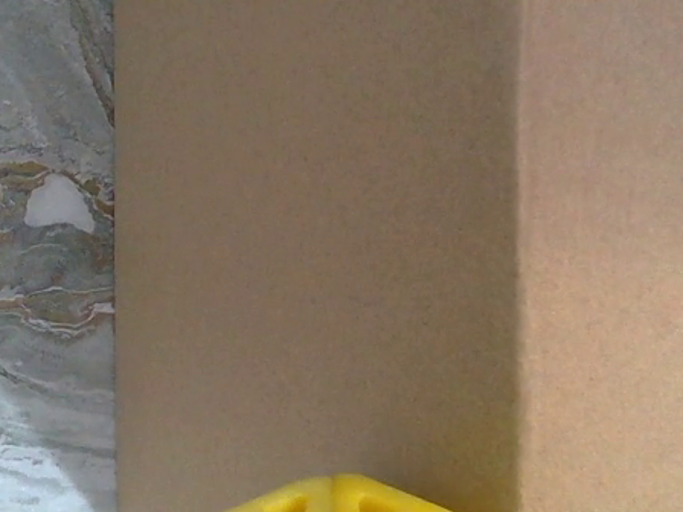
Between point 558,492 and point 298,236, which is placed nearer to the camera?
point 558,492

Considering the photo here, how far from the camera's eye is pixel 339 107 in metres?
0.105

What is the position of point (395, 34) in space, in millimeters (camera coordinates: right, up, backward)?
(8, 34, -94)

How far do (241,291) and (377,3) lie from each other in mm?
63

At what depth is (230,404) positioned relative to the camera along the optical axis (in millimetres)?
131

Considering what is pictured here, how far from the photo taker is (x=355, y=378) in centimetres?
10.0

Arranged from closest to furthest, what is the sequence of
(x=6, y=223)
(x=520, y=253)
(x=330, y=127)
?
(x=520, y=253) < (x=330, y=127) < (x=6, y=223)

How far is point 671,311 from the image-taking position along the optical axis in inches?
3.98

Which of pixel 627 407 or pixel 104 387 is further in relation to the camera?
pixel 104 387

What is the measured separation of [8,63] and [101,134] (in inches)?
1.34

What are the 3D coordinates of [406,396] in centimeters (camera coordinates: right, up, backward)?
(1.0, -2.2, -9.1)

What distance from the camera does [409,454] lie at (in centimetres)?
9.0

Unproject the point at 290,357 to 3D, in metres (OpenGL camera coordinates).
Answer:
(-0.010, -0.019, -0.114)

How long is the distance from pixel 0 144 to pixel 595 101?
169 mm

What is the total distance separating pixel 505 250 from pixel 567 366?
2.0cm

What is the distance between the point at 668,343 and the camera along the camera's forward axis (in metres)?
0.100

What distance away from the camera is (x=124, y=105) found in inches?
7.22

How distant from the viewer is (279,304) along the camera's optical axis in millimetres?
118

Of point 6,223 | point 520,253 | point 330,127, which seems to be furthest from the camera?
point 6,223

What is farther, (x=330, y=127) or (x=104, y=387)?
(x=104, y=387)

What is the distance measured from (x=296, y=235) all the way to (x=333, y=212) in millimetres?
11

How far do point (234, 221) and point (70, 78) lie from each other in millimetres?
104

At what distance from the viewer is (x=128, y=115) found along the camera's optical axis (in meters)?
0.181
